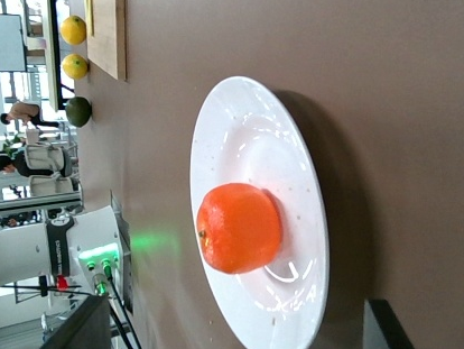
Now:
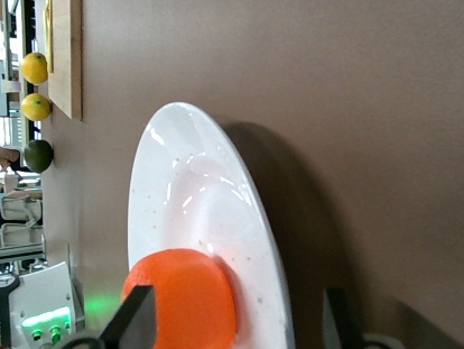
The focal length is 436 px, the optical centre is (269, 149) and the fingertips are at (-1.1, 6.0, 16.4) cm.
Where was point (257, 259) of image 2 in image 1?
[297, 189]
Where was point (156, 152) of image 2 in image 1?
[216, 112]
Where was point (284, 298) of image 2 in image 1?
[320, 214]
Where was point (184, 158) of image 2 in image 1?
[240, 117]
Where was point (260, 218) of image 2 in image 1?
[305, 159]
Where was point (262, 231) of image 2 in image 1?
[305, 169]
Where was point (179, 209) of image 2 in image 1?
[234, 155]
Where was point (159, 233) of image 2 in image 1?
[216, 174]
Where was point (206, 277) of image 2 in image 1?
[259, 202]
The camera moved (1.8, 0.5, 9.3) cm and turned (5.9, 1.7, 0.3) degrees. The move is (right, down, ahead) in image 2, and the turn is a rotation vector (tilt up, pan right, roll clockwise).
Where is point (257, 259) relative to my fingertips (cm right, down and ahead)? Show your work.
In image 1: (297, 189)
Lens distortion: small
With the camera's turn undone = (297, 189) rotated by (-5.9, -1.7, -0.3) degrees = (285, 235)
Disparity in x = 285 - 257 = 28 px
Pixels from centre = 285 - 269 = 16 px
Depth = (focal length * move right - pixels from centre * move ahead) / disparity = (436 * 1.8 - 16 * 9.3) / 28 = (784.8 - 148.8) / 28 = 636 / 28 = 22.7 cm
Right of the camera = (x - centre x) * depth / focal length = (257 - 269) * 22.7 / 436 = -0.6 cm
Down from the camera = (y - centre y) * depth / focal length = (259 - 149) * 22.7 / 436 = 5.7 cm
From the fingertips = (right, down, depth) - fingertips = (-0.6, 5.7, 22.7) - (-1.1, 6.0, 16.4) = (0.5, -0.3, 6.3) cm
Between the fingers? no
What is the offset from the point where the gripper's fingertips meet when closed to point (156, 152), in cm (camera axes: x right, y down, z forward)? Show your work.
In image 1: (216, 112)
Lens distortion: small
With the camera's turn undone = (216, 112) rotated by (-5.9, -1.7, -0.3) degrees = (203, 157)
Disparity in x = 203 - 156 = 47 px
Pixels from centre = 203 - 269 = -66 px
Depth = (focal length * move right - pixels from centre * move ahead) / disparity = (436 * 1.8 - (-66) * 9.3) / 47 = (784.8 - (-613.8)) / 47 = 1398.6 / 47 = 29.8 cm
Right of the camera = (x - centre x) * depth / focal length = (156 - 269) * 29.8 / 436 = -7.7 cm
Down from the camera = (y - centre y) * depth / focal length = (152 - 149) * 29.8 / 436 = 0.2 cm
From the fingertips = (right, down, depth) - fingertips = (-7.7, 0.2, 29.8) - (-1.1, 6.0, 16.4) = (-6.6, -5.8, 13.4) cm
Between the fingers? no
